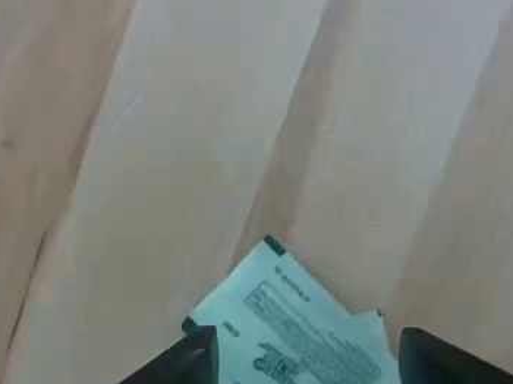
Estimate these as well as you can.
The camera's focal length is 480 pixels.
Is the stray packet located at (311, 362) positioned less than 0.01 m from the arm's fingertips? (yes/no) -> no
